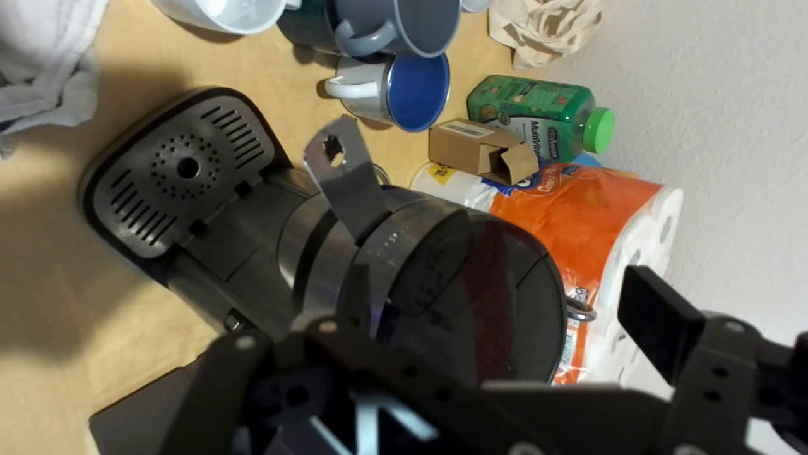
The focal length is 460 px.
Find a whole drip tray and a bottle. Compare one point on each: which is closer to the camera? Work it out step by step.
Whole drip tray: at (186, 164), depth ≈ 39.4 cm
Bottle: at (530, 116), depth ≈ 61.8 cm
Depths: 39.4 < 61.8
Closer to the camera: whole drip tray
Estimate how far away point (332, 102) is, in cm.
50.5
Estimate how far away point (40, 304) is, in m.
0.361
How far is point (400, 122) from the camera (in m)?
0.480
